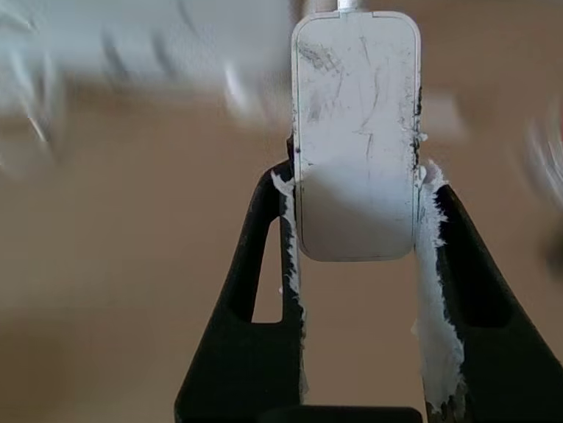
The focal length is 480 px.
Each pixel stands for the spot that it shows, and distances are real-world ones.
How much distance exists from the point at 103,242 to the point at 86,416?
0.115m

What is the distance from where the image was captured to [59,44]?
35.5cm

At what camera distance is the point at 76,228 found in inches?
13.87

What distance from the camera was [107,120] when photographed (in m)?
0.371

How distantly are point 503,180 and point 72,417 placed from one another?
1.187 feet

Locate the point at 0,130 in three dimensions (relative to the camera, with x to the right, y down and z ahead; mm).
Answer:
(-207, -60, 365)

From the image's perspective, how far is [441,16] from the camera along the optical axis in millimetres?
424

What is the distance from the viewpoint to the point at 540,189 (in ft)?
1.268

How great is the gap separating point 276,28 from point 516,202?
0.238 meters

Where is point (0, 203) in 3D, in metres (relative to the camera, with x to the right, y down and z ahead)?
(-0.200, -0.006, 0.354)

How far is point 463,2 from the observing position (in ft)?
1.400

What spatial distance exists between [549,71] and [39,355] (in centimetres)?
47.0

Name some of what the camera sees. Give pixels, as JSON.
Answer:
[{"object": "adapter", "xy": [354, 114]}]

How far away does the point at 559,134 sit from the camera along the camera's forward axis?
36.3 cm

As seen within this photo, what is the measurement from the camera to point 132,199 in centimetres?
36.1
